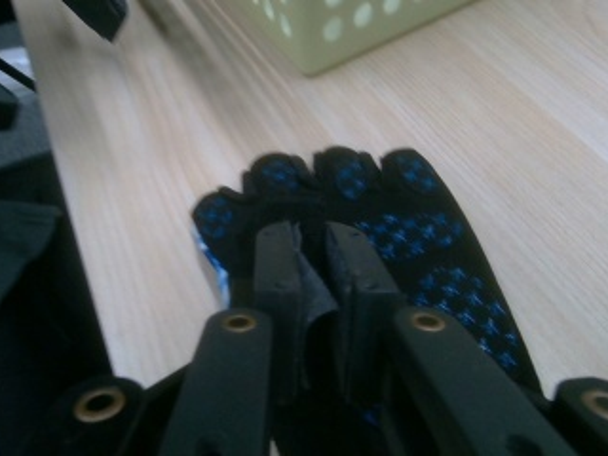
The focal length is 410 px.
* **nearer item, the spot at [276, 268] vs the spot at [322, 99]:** the spot at [276, 268]
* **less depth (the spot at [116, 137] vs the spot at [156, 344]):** the spot at [156, 344]
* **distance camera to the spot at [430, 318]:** 7.1 cm
